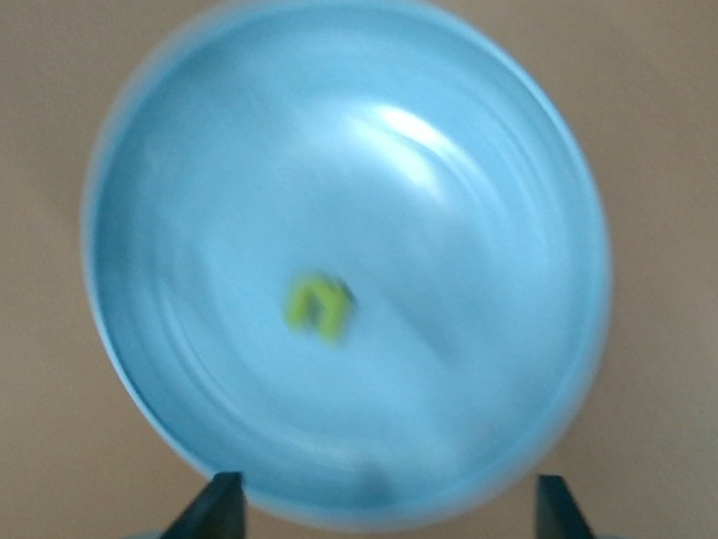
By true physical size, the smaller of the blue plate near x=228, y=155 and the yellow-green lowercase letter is the yellow-green lowercase letter.
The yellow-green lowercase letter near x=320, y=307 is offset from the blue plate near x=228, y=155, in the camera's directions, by 3.6 cm to the right, 6.1 cm down and 0.7 cm forward.
